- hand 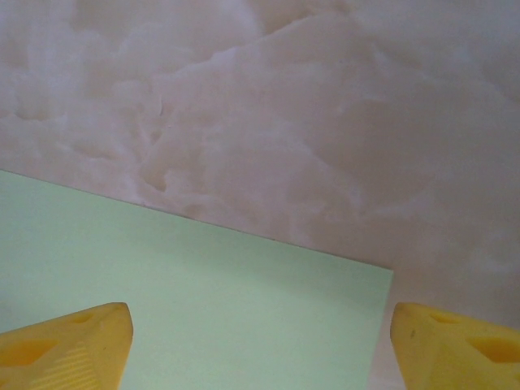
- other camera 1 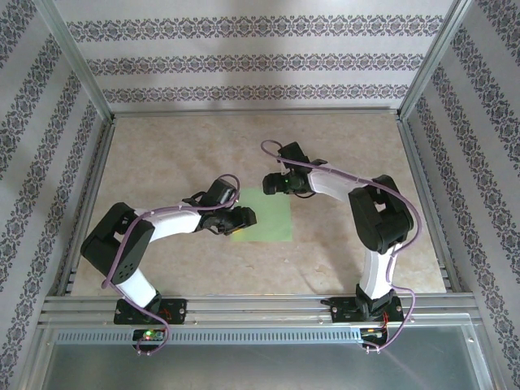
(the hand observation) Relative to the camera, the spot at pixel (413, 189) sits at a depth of 111mm.
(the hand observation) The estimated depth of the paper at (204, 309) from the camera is 130mm.
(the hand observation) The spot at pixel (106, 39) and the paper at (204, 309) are 124mm apart.
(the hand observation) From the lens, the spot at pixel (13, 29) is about 152mm away.
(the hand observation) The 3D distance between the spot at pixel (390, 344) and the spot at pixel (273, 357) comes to 44mm.
